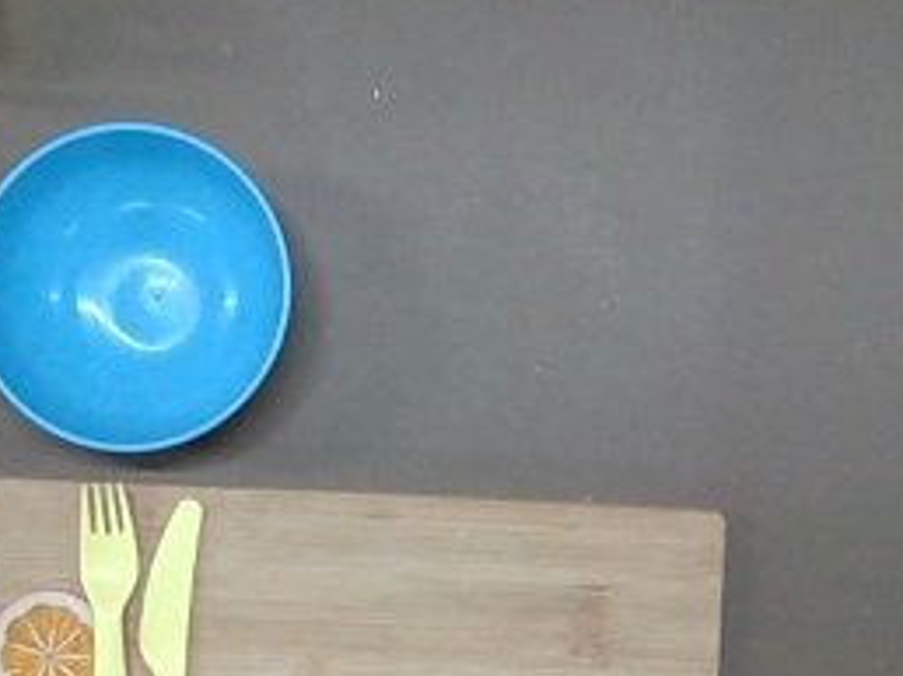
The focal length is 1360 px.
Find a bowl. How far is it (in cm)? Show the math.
Position in the image: (127, 257)
Opposite edges: (13, 172), (243, 402)
Size in pixels = sqrt((243 - 13)^2 + (402 - 172)^2) = 325 px
Actual size ≈ 13.3 cm
Depth = focal length * actual size / size in pixels = 1360 * 13.3 / 325 = 55.7 cm
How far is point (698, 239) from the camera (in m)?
0.60
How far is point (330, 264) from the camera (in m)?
0.60
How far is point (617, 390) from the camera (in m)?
0.60
